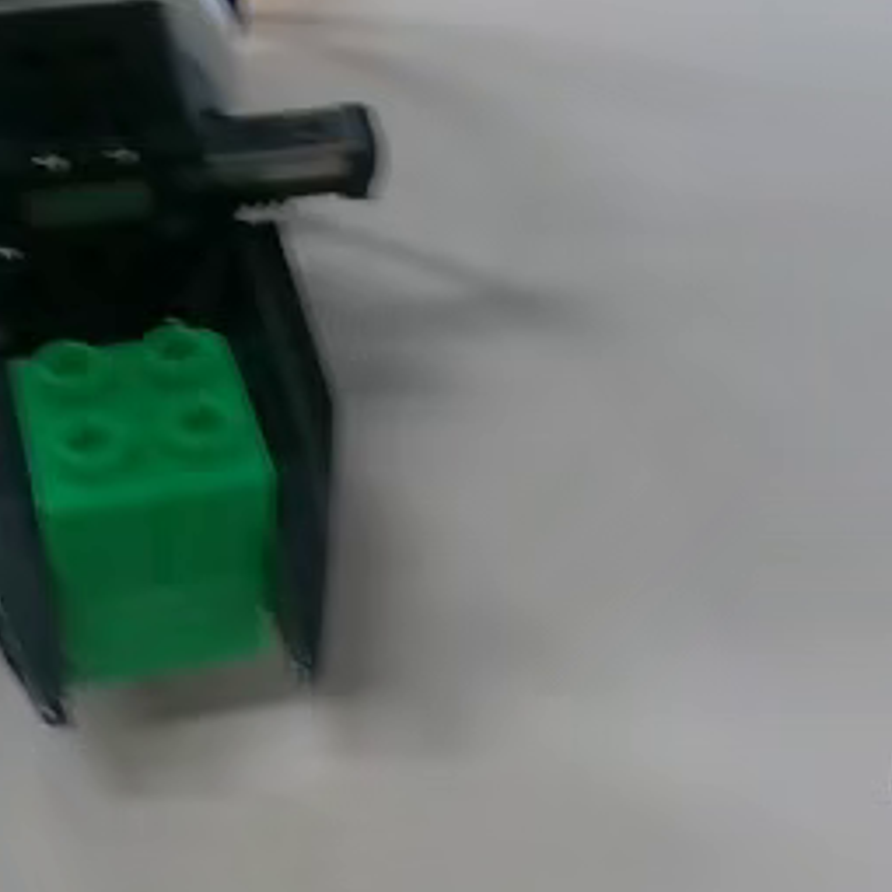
Operator: Let's figure out how wide the green block is.
Robot: 3.2 cm
Operator: What is the true length of the green block, not its size in pixels?
Robot: 4.8 cm
Operator: what depth is the green block at
Robot: 18.6 cm
